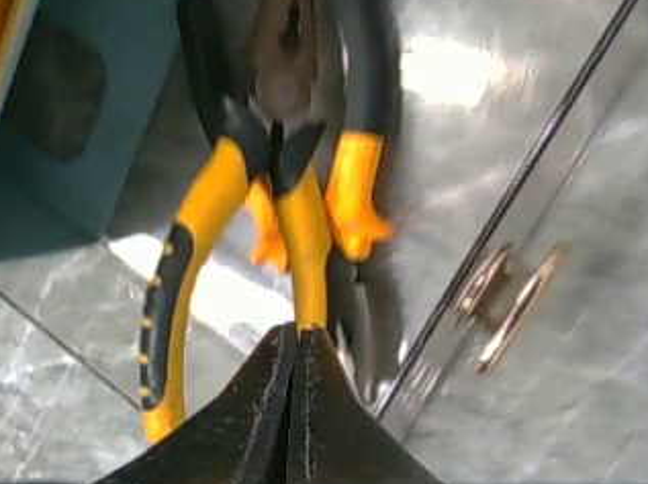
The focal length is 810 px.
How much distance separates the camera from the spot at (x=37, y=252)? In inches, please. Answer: 10.8 inches
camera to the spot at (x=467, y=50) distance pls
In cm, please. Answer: 23.8 centimeters
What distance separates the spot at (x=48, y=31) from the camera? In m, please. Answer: 0.309 meters
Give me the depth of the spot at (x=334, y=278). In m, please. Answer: 0.245 meters
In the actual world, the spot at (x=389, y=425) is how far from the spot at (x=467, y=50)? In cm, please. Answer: 12.2 centimeters
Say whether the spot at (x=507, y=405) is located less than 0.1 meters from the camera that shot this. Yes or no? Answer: no
